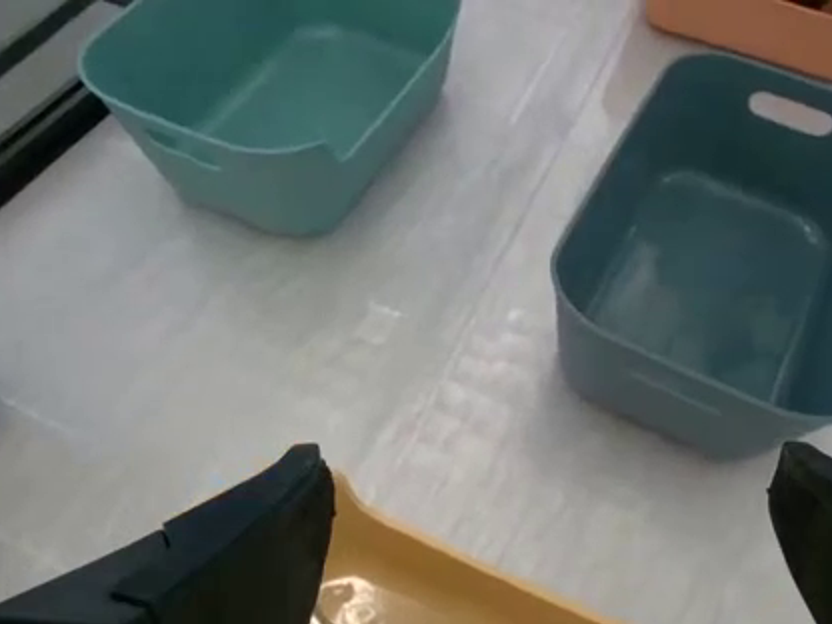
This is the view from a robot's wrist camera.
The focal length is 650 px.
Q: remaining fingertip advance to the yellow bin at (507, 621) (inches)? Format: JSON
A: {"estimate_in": 4.7}
